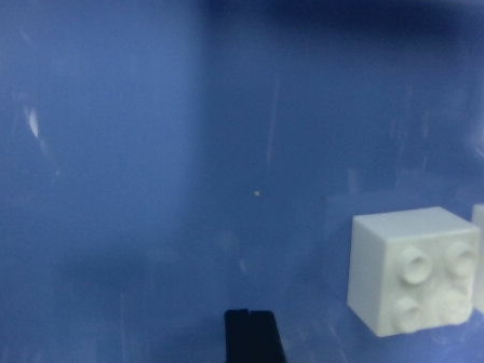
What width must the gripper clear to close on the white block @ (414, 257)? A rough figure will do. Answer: 4 cm
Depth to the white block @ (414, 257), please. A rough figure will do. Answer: 14 cm
